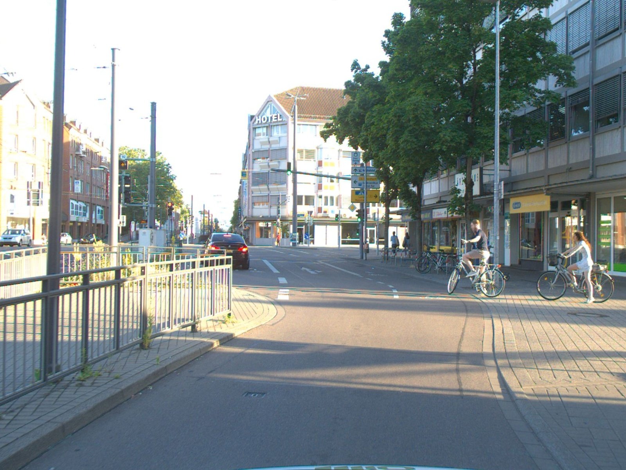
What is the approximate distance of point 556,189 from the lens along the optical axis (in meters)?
22.0

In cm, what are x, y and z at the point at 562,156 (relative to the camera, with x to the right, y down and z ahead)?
(1017, -306, 2551)

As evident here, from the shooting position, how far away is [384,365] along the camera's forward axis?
7.30 metres

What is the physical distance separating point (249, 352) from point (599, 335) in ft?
18.3

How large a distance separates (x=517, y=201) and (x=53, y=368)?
23.2m

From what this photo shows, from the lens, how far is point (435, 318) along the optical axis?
11337 mm

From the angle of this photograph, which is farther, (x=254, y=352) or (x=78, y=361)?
(x=254, y=352)

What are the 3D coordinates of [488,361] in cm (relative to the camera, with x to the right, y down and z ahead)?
(212, 146, 760)

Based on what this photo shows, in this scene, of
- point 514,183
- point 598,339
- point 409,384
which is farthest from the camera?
point 514,183

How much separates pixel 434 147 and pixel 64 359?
17108 millimetres

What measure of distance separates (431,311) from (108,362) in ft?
23.6

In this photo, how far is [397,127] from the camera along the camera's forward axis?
22.2m

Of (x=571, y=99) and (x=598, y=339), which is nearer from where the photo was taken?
(x=598, y=339)

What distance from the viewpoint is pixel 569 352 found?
8.14m

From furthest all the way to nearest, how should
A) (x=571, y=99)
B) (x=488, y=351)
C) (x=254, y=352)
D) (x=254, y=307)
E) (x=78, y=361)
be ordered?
(x=571, y=99) → (x=254, y=307) → (x=488, y=351) → (x=254, y=352) → (x=78, y=361)

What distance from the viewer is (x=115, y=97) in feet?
60.9

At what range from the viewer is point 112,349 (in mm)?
6581

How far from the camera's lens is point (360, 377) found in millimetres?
6758

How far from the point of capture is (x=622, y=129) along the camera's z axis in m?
21.4

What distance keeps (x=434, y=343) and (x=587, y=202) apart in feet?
55.2

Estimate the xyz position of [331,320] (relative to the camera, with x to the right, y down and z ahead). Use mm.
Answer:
(323, 1386, 10762)

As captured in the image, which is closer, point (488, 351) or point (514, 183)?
point (488, 351)

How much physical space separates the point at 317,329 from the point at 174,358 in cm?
324
